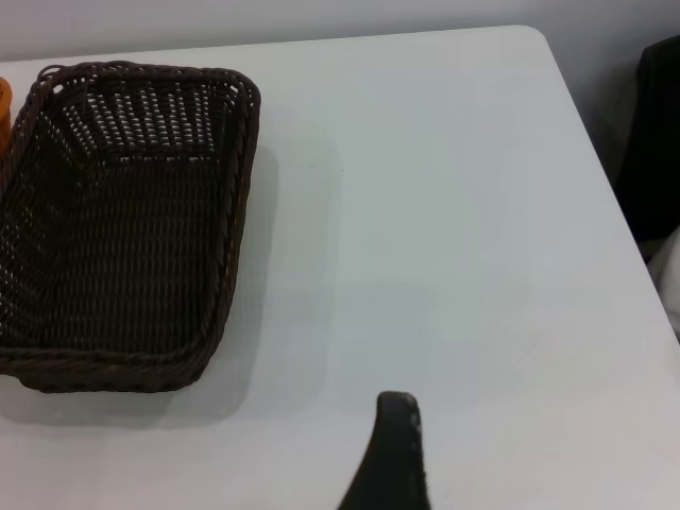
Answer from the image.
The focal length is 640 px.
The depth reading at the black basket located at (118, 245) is 534 mm.
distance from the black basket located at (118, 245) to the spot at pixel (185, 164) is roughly 99 mm
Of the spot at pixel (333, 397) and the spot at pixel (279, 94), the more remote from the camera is the spot at pixel (279, 94).
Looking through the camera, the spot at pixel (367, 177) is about 570 mm away.
